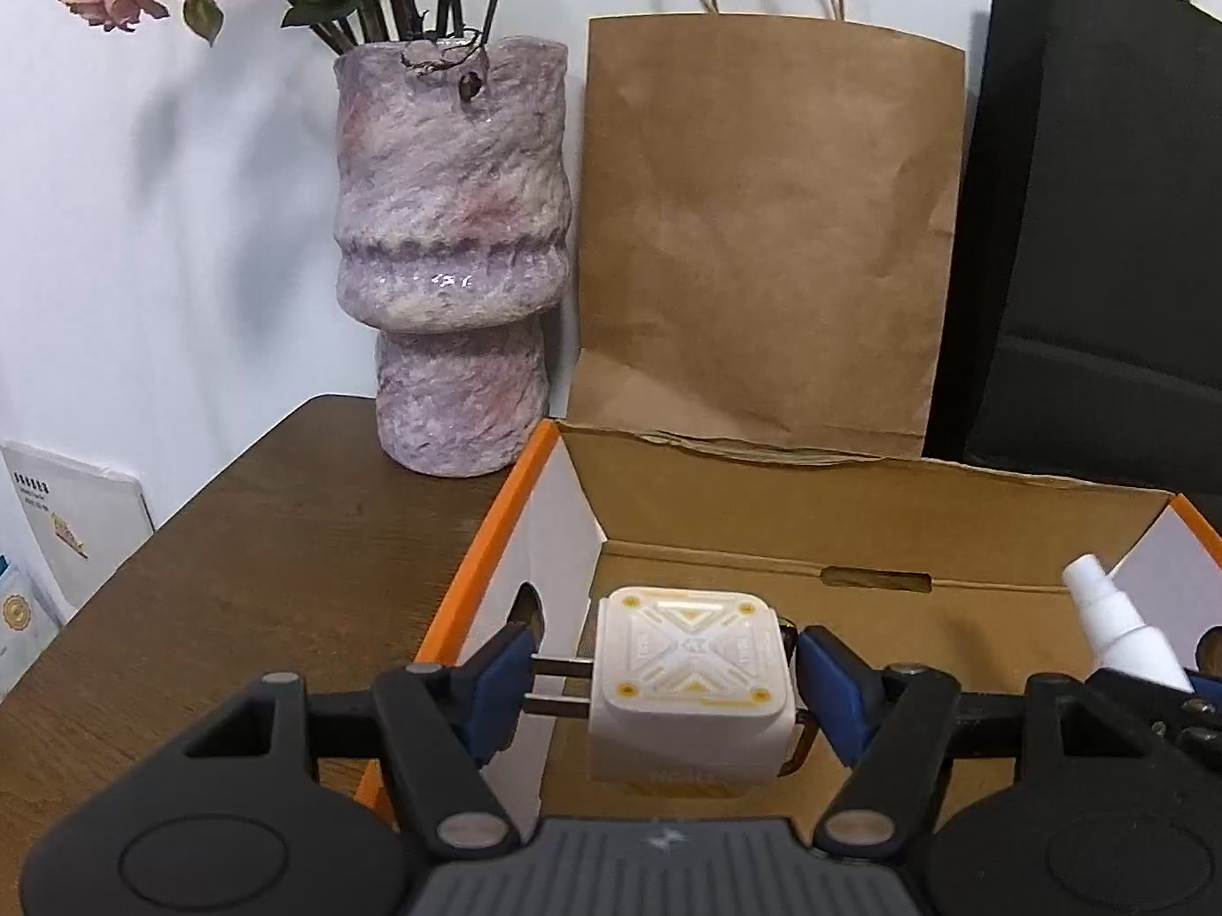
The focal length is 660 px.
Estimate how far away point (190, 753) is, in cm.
6.3
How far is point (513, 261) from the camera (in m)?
0.31
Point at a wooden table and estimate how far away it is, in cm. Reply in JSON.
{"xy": [230, 557], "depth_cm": 29.0}
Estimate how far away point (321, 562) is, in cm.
29.8
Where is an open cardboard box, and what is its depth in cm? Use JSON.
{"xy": [851, 495], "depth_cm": 29.6}
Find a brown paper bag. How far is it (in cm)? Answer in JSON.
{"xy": [762, 238], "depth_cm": 32.1}
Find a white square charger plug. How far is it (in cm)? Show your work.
Position in the image: (691, 686)
Opposite edges: (591, 683), (794, 687)
Size in pixels = √((794 - 591)² + (687 - 683)²) = 203 px
Physical size ≈ 4.1 cm
Distance = focal length · physical size / size in pixels = 660 · 4.1 / 203 = 13.3 cm
